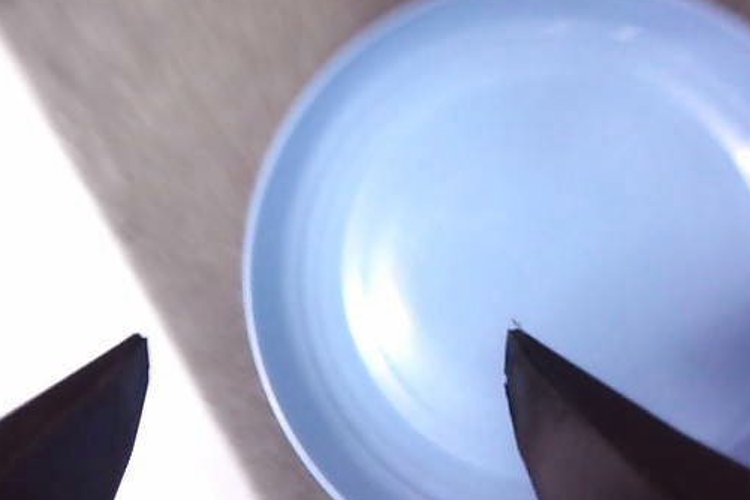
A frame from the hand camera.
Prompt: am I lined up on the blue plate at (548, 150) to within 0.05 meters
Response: no

